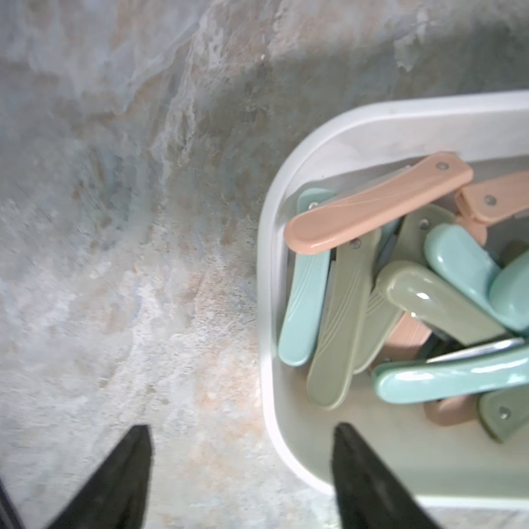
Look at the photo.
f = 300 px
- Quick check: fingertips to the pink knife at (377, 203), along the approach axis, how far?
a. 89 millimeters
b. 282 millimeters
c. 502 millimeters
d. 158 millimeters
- a
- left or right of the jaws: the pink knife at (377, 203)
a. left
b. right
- b
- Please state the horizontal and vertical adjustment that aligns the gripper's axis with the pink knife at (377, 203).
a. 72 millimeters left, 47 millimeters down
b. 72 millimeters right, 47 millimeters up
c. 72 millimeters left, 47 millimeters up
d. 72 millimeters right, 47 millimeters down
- b
